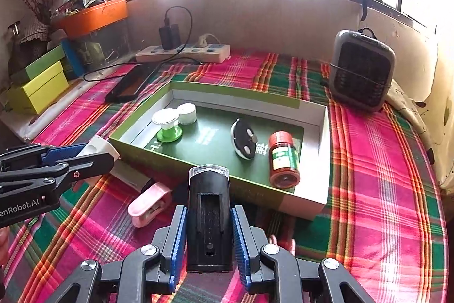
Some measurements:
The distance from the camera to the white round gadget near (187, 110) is 27 cm.
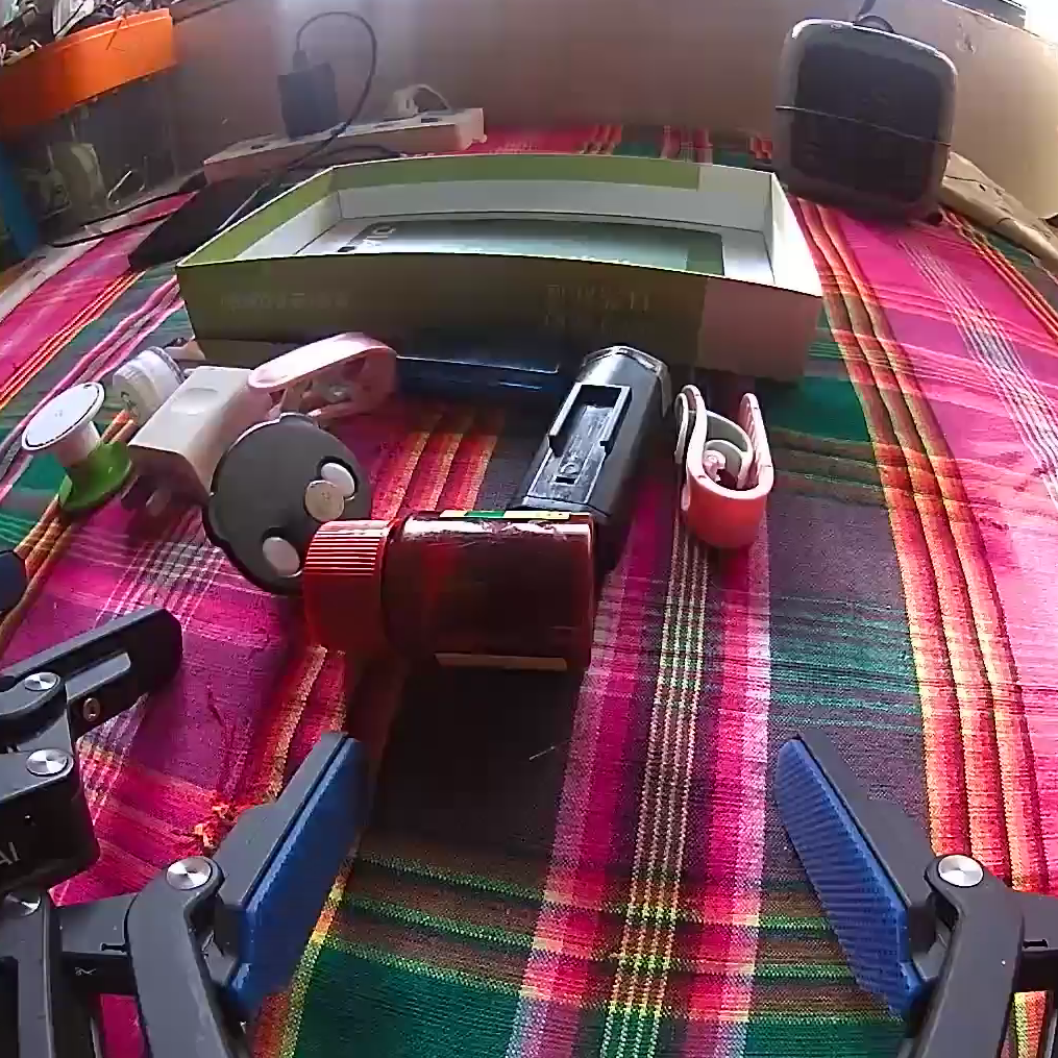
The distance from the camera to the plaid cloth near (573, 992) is 9 cm.
